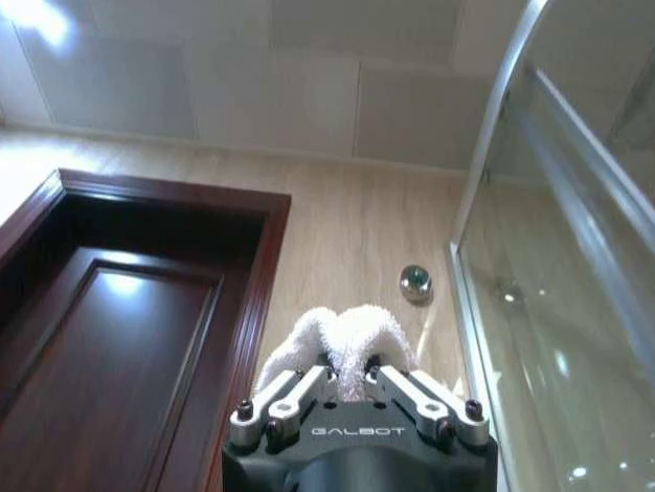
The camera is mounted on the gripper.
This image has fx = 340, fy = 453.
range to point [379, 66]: 1148 mm
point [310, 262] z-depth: 1018 mm
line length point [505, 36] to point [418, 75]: 266 mm
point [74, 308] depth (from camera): 1015 mm
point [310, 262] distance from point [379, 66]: 553 mm
